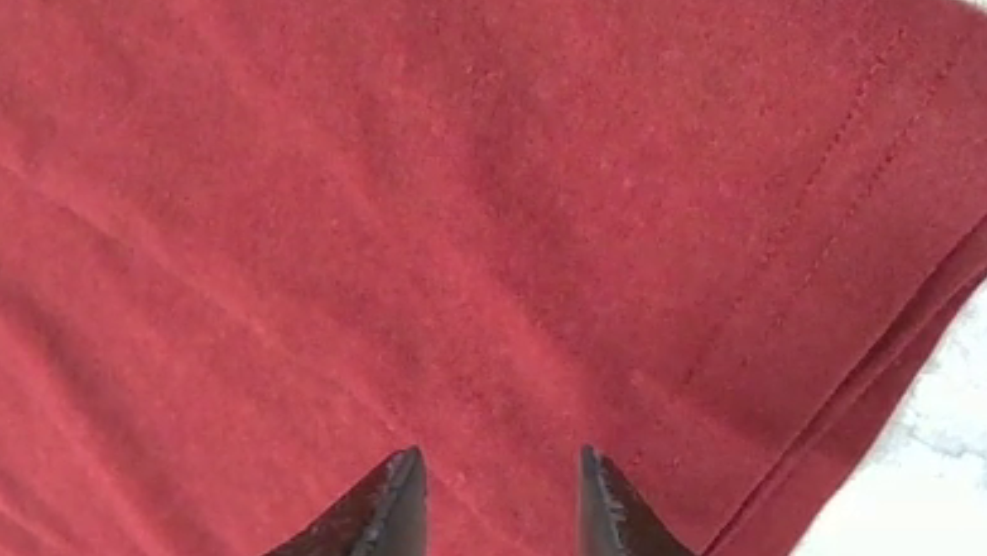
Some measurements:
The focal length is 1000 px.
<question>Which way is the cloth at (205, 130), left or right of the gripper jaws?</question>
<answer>left</answer>
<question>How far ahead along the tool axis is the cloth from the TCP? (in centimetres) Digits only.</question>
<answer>7.4</answer>
